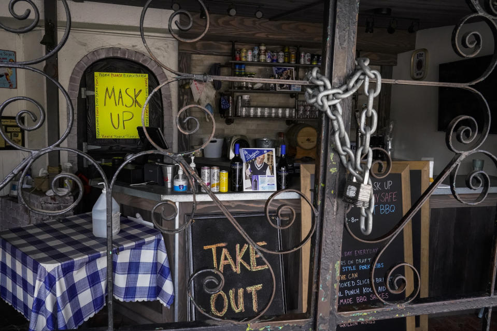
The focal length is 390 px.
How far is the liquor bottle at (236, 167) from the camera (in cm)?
251.2
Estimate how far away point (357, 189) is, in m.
0.786
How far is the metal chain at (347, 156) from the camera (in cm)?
80.8
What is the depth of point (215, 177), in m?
2.504
